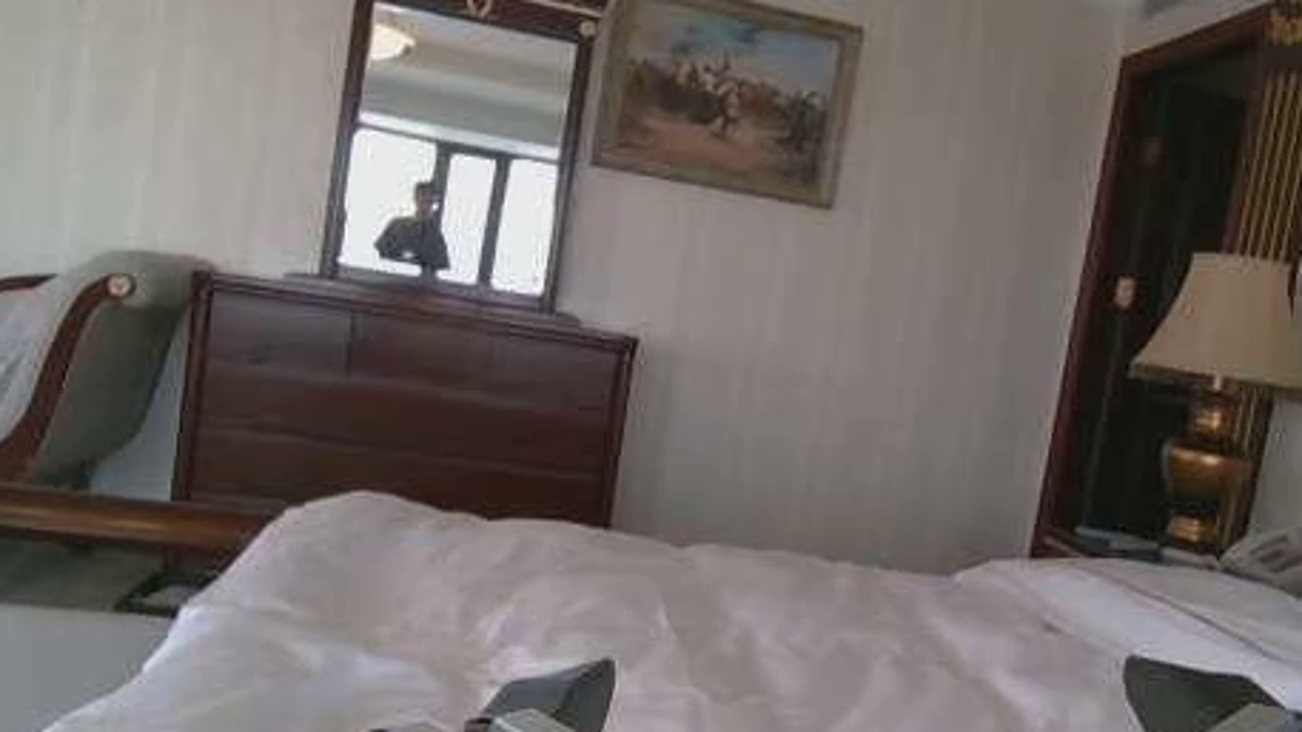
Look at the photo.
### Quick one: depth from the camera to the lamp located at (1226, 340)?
About 261 cm from the camera.

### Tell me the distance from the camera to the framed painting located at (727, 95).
About 360 cm from the camera.

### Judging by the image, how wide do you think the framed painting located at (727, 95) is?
That'd be about 79 cm.

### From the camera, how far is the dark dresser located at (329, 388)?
I'd estimate 297 cm.

